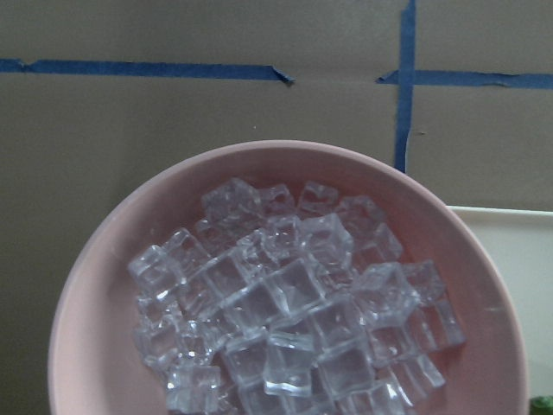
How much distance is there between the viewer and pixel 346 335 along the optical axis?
0.200 meters

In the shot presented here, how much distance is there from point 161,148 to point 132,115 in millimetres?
31

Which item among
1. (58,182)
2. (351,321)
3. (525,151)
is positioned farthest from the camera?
(58,182)

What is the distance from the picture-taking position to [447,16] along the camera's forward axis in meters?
0.268

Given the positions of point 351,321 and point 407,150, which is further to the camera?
point 407,150

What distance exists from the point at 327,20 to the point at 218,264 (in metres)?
0.182

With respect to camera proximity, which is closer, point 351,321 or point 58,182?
point 351,321

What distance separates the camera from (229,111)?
276 millimetres

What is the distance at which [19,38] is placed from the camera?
0.288 metres

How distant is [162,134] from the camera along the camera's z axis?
279mm

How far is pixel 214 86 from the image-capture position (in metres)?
0.277

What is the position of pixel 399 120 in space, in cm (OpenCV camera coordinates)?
(8.2, -5.7, 26.8)

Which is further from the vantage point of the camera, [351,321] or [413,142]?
[413,142]

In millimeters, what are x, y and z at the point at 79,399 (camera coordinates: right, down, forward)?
(-92, 90, 185)

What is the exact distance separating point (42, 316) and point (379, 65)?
0.958 feet

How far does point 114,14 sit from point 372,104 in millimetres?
193

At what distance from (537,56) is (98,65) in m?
0.301

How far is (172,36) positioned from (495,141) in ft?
0.759

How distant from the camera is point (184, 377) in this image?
21.6 cm

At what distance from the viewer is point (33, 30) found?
11.30 inches

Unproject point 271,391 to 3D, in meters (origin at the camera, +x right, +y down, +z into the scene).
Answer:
(-0.003, 0.093, 0.202)

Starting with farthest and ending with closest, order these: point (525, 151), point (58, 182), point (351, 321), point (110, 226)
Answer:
1. point (58, 182)
2. point (525, 151)
3. point (351, 321)
4. point (110, 226)

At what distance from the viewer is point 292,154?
0.590 ft
